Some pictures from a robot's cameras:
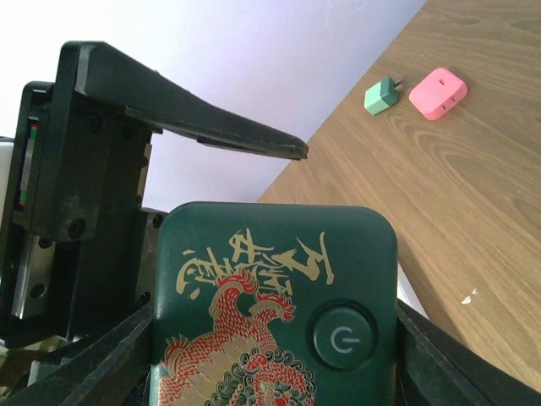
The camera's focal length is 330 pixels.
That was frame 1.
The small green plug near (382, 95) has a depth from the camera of 48.6 cm.
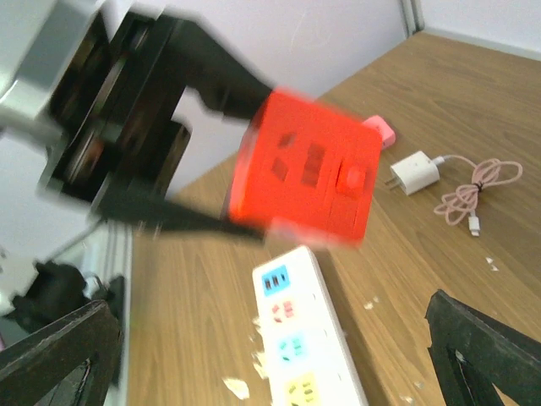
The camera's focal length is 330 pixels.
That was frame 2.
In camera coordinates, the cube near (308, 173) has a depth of 14.8 cm.
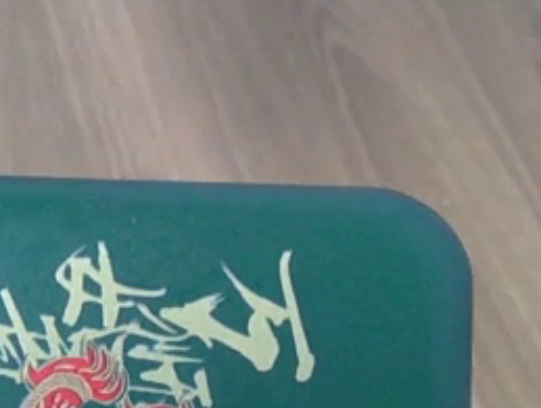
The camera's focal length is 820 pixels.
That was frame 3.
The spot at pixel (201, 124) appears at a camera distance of 38.0 cm.
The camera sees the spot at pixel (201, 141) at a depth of 37.7 cm.
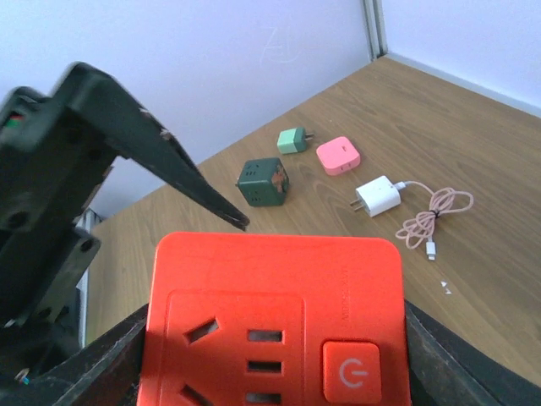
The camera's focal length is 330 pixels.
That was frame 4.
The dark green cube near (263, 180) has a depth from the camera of 47.4 cm.
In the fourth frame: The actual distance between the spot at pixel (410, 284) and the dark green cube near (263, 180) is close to 23.4 cm.
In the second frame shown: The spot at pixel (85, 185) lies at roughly 15.0 cm from the camera.
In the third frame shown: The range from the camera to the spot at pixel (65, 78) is 40.3 cm.
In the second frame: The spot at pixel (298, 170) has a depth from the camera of 14.7 cm.
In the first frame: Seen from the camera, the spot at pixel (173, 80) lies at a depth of 59.5 cm.
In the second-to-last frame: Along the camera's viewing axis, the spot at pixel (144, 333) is 7.3 cm out.
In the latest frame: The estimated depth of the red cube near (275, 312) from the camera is 7.6 cm.
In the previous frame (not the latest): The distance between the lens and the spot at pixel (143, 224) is 7.4 cm.
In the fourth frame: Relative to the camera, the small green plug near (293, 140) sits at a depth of 56.4 cm.
